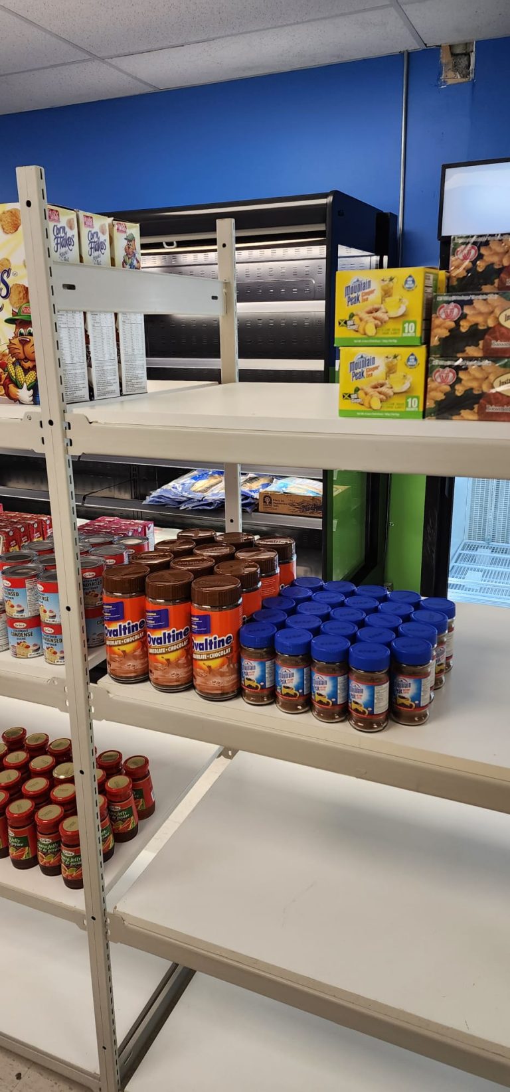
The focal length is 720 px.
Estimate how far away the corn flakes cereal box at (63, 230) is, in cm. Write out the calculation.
Opposite edges: (61, 207), (66, 262)
Real size: about 9.8 cm
Size in the image = sqrt((66 - 61)^2 + (262 - 207)^2) = 55 px
Distance = focal length * real size / size in the image = 720 * 9.8 / 55 = 128.3 cm
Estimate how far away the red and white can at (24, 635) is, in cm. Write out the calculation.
Opposite edges: (25, 618), (25, 659)
Real size: about 8.9 cm
Size in the image = 659 - 618 = 41 px
Distance = focal length * real size / size in the image = 720 * 8.9 / 41 = 156.3 cm
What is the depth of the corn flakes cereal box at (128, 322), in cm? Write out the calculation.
Opposite edges: (124, 221), (133, 395)
Real size: about 37.5 cm
Size in the image = sqrt((133 - 124)^2 + (395 - 221)^2) = 174 px
Distance = focal length * real size / size in the image = 720 * 37.5 / 174 = 155.2 cm
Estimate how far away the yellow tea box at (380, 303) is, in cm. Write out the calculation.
Opposite edges: (335, 291), (437, 291)
Real size: about 15.1 cm
Size in the image = 437 - 335 = 102 px
Distance = focal length * real size / size in the image = 720 * 15.1 / 102 = 106.6 cm
